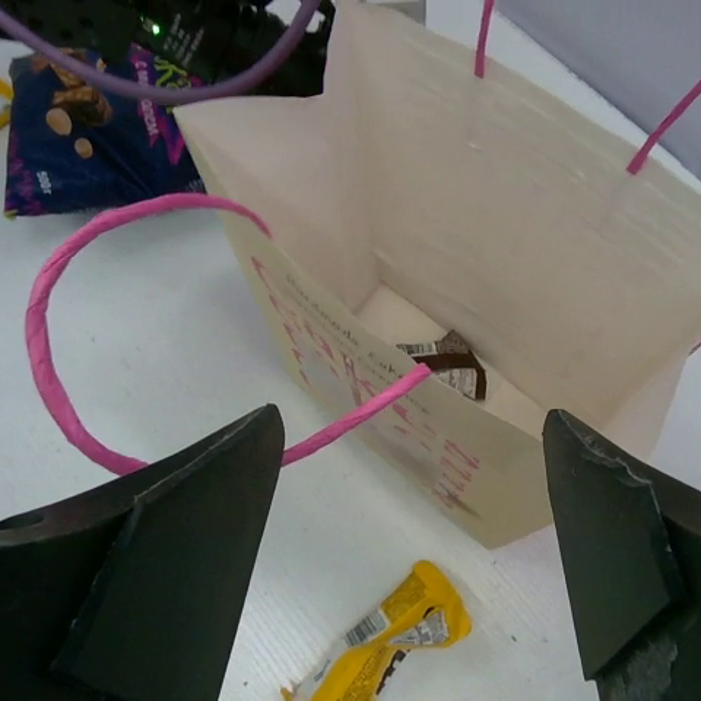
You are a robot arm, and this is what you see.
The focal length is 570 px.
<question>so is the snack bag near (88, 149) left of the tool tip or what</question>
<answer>Yes.</answer>
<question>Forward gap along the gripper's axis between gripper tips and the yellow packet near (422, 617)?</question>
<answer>Approx. 0.9 in.</answer>
